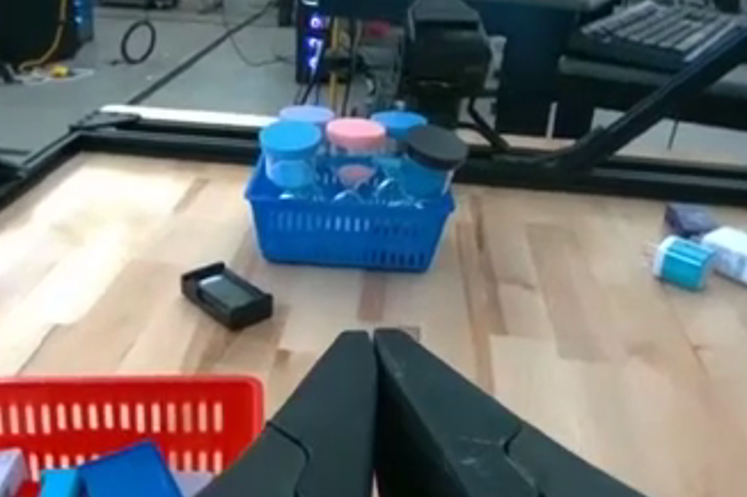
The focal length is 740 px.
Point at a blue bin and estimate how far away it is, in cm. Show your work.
Pixel: (340, 234)
Opposite edges: (252, 212), (438, 239)
Apparent span = sqrt((438 - 252)^2 + (239 - 212)^2) = 188 px
Actual span: about 13.7 cm
Depth = focal length * actual span / apparent span = 740 * 13.7 / 188 = 53.9 cm
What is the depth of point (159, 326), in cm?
47.9
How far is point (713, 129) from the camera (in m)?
0.910
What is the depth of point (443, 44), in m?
0.679
